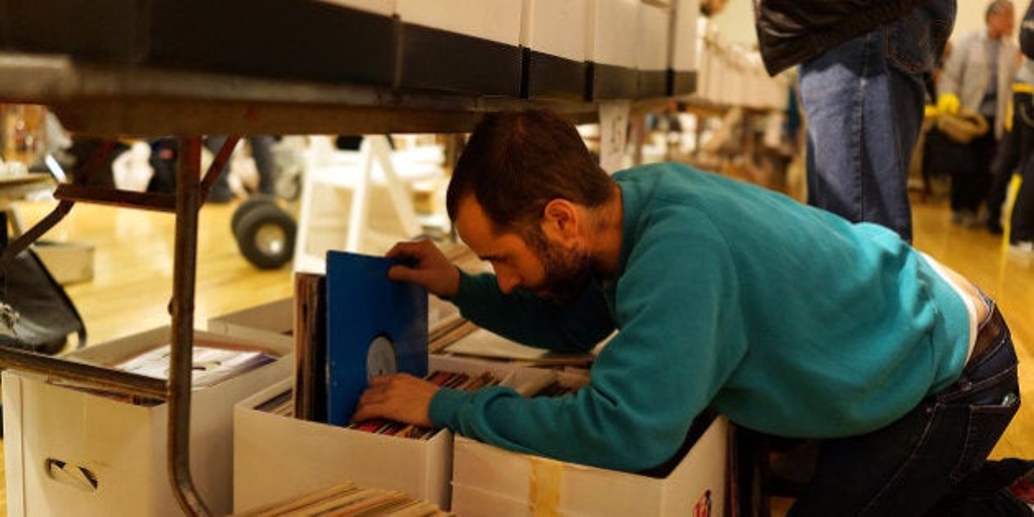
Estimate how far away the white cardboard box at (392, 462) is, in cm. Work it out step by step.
Edge pixels: (244, 400), (533, 394)
True span ≈ 29.7 cm
Apparent span = √((533 − 244)² + (400 − 394)²) = 289 px
Focal length ≈ 980 px
Depth = focal length × true span / apparent span = 980 × 29.7 / 289 = 100.7 cm
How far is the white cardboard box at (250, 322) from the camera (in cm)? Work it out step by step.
Edge pixels: (207, 329), (294, 306)
True span ≈ 14.1 cm
Apparent span = √((294 − 207)² + (329 − 306)²) = 90 px
Depth = focal length × true span / apparent span = 980 × 14.1 / 90 = 153.5 cm
